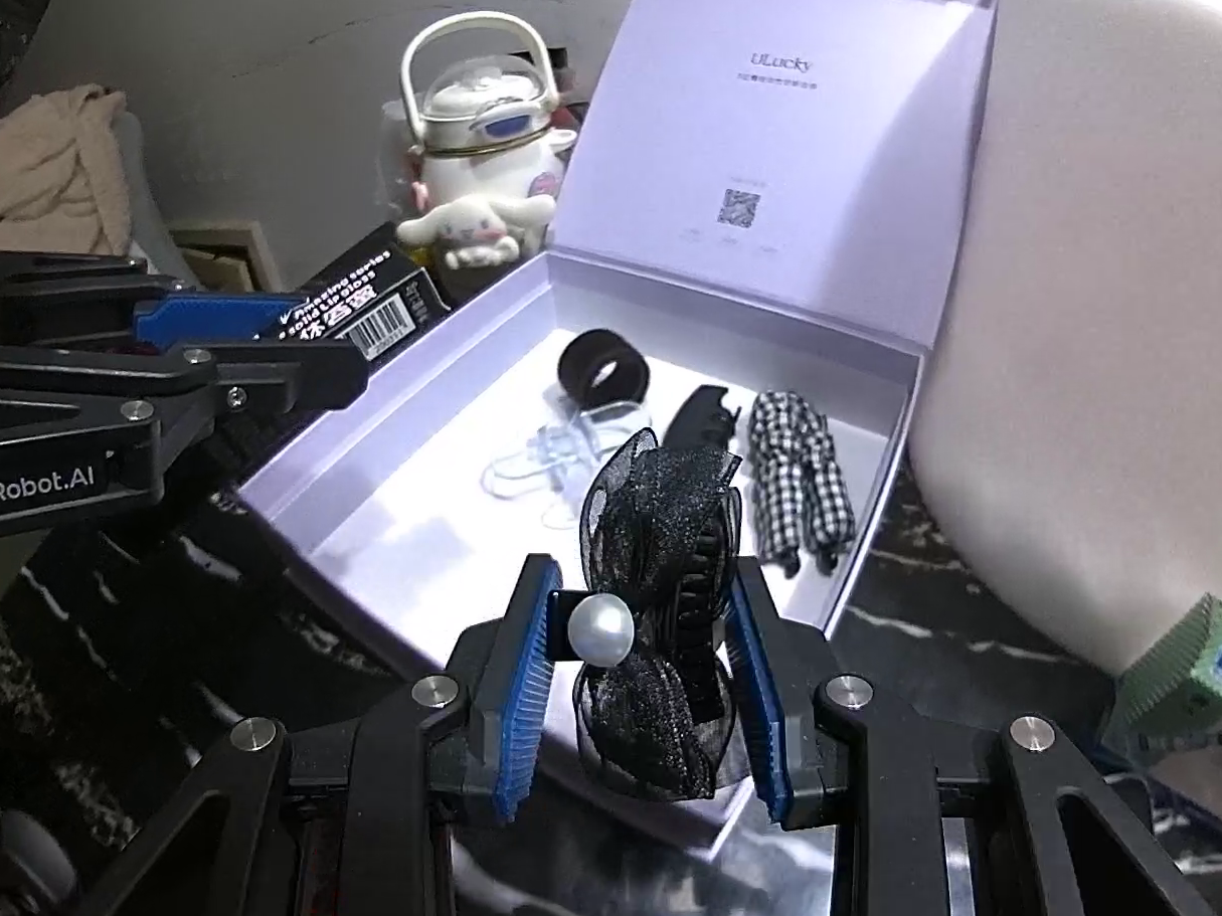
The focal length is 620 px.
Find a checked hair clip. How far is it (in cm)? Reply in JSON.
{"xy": [797, 473], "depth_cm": 25.8}
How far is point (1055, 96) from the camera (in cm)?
16.3
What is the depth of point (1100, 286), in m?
0.166
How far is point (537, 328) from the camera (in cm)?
36.7
